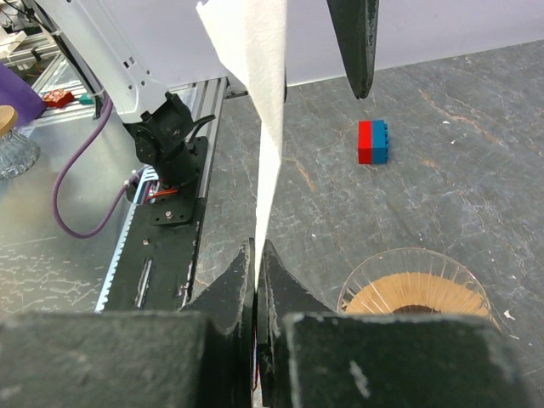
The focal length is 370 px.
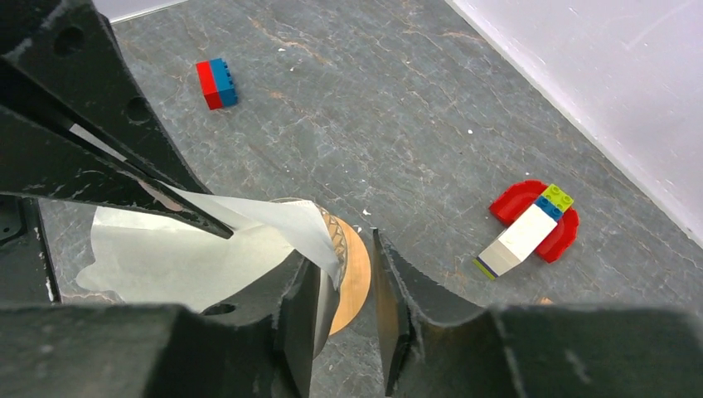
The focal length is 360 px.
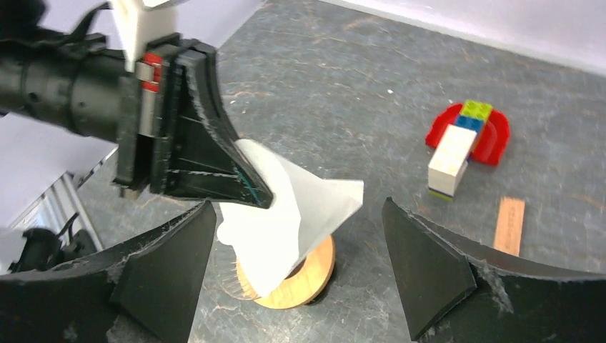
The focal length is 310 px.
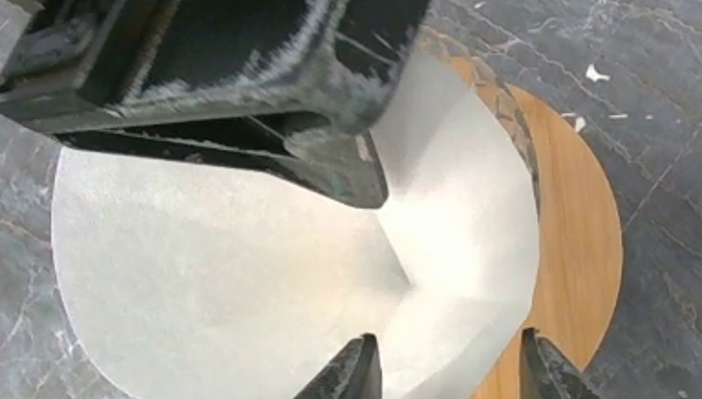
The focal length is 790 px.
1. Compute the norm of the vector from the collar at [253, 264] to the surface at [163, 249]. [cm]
2
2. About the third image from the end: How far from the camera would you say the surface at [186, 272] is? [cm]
16
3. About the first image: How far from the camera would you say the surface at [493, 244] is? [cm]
43
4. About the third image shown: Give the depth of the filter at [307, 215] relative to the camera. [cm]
20
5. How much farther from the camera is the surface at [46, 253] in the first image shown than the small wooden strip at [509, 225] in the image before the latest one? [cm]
21
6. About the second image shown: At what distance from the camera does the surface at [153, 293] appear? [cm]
16
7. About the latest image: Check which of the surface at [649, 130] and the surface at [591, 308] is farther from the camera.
surface at [649, 130]
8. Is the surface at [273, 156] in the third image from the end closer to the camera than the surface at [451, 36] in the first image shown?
yes
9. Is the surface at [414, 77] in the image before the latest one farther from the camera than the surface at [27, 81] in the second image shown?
yes
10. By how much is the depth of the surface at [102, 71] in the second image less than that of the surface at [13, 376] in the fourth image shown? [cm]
27
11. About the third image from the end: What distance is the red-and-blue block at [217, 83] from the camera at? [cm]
50
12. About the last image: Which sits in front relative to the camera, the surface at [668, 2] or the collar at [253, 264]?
collar at [253, 264]
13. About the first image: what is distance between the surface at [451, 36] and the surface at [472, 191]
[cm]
42
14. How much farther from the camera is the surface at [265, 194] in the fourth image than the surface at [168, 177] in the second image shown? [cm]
7
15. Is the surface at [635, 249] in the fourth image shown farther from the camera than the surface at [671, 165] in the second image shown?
no
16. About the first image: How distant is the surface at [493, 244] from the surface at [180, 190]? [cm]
44
